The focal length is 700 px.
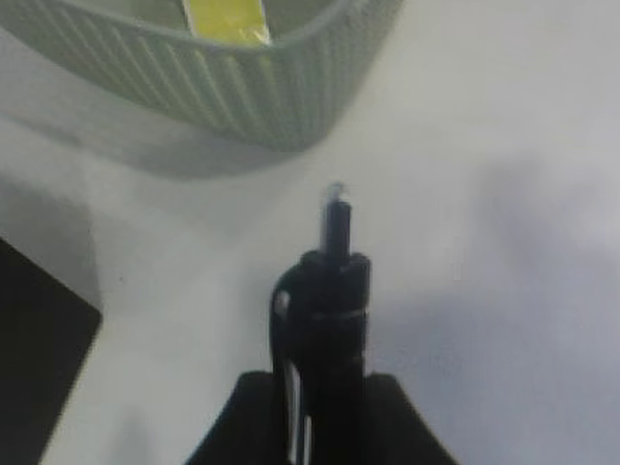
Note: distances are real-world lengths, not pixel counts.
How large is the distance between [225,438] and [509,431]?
19.2 cm

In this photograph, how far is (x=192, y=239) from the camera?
0.304 metres

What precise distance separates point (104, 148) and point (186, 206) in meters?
0.052

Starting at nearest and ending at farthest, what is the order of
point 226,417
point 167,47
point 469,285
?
point 226,417, point 167,47, point 469,285

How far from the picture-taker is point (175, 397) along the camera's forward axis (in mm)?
277

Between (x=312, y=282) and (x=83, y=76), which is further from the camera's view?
(x=83, y=76)

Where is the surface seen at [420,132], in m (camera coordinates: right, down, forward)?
(0.049, -0.044, 0.314)

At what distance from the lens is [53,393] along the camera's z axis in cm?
27.1

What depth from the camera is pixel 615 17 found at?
32.8 centimetres

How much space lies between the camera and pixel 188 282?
0.296 meters

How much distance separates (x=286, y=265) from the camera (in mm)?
295

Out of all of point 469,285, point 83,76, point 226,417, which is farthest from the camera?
point 83,76

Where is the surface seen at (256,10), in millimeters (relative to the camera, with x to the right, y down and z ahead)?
(-25, -105, 334)

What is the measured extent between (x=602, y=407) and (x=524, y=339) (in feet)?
0.119

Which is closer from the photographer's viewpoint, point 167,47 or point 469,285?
point 167,47

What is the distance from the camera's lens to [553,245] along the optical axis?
0.287 meters

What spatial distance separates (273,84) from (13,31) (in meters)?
0.138

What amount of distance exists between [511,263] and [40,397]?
191 millimetres

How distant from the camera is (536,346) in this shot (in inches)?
10.67

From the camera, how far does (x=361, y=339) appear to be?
0.363ft

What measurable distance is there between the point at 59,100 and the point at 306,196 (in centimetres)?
13.4

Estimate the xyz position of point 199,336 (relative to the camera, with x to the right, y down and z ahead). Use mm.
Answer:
(-45, 43, 286)

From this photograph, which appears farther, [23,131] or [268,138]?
[23,131]
